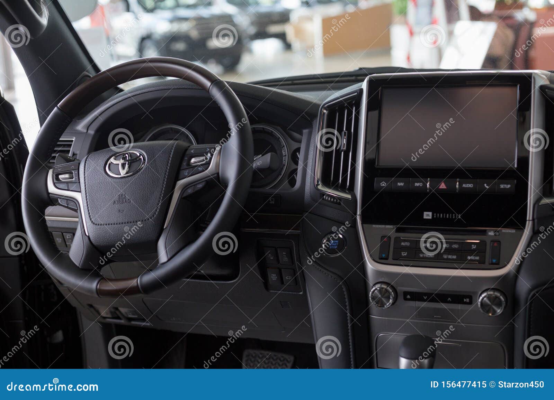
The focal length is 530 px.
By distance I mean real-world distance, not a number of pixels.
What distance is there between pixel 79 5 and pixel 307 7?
166 inches

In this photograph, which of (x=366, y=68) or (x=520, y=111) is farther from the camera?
(x=366, y=68)

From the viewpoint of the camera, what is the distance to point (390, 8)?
263cm

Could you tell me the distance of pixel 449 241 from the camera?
1421mm

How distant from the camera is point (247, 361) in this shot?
230cm

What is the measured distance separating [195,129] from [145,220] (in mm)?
533

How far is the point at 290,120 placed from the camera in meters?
1.61

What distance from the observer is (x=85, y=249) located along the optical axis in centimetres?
138

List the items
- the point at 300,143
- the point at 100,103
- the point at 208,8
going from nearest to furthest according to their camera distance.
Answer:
1. the point at 300,143
2. the point at 100,103
3. the point at 208,8

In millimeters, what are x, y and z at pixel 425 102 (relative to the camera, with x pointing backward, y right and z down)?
(-1427, 399, -263)

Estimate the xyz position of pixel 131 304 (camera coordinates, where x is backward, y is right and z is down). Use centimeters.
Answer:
(-194, -53, 38)

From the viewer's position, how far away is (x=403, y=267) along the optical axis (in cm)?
144

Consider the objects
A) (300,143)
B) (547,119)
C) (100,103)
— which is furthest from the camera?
(100,103)

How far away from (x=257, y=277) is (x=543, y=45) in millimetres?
1284

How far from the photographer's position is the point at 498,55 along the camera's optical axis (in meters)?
1.83

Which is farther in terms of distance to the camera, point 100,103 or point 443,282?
point 100,103

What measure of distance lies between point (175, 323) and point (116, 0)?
191 centimetres

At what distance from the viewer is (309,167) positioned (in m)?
1.58

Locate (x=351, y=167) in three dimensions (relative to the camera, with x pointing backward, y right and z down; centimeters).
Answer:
(-152, 21, -9)

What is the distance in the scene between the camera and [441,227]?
4.71ft

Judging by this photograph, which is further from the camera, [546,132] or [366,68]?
[366,68]

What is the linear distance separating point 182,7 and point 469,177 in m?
5.31

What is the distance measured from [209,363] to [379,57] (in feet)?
5.15
